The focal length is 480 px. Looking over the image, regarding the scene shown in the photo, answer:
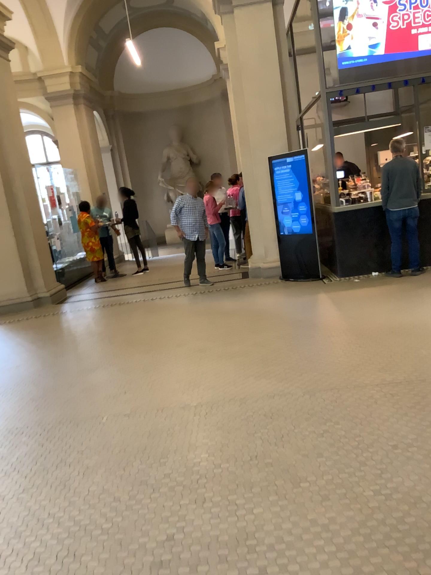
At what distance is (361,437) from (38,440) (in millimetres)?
2049

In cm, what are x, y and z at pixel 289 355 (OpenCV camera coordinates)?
(62, 58, 407)

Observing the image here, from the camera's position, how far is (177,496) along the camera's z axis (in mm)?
2383

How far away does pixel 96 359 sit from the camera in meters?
4.68

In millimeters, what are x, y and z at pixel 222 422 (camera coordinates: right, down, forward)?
(37, 865, 3064)

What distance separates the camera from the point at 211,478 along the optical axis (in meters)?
2.49

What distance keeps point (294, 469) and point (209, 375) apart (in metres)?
1.51

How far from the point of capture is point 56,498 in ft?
8.23

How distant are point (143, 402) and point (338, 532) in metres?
1.88

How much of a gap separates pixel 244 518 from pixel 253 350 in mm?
2212

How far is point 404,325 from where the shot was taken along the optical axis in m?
4.31

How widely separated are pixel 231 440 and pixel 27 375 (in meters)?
2.48

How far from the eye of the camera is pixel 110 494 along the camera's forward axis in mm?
2477

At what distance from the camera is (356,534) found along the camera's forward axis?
6.45 feet

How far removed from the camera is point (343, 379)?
3430 millimetres

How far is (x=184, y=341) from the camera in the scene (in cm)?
484

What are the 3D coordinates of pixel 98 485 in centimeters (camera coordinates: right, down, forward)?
(-63, 106, 257)
